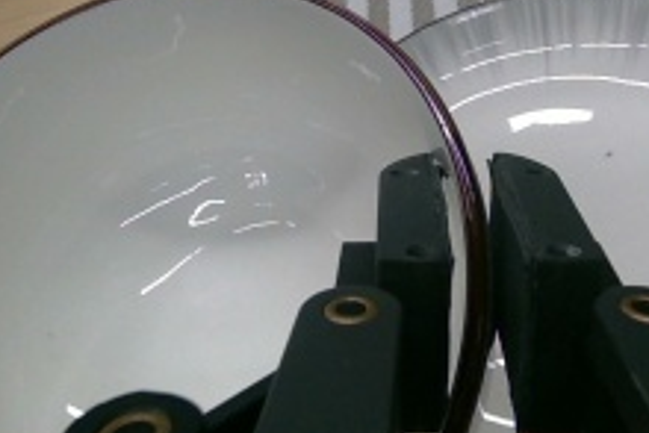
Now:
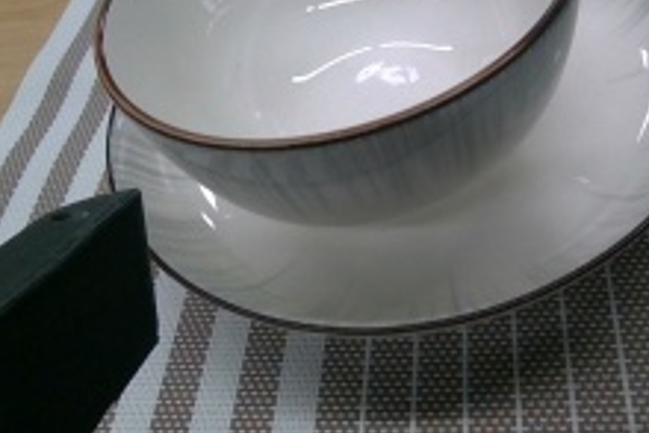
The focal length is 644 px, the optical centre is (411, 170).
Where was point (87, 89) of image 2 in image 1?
hidden
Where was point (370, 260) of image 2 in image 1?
hidden
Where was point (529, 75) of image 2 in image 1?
moved
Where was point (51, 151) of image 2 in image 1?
hidden
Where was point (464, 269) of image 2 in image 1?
out of view
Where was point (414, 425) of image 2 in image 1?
out of view
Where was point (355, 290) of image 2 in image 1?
out of view
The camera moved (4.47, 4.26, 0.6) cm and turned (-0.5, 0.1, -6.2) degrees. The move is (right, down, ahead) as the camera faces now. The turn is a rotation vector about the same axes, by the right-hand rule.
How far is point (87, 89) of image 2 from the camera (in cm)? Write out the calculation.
In image 1: hidden, so can't triangulate
Depth by eye ~ 26.3 cm
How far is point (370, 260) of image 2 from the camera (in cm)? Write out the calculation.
In image 1: hidden, so can't triangulate
Depth by eye ~ 17.8 cm
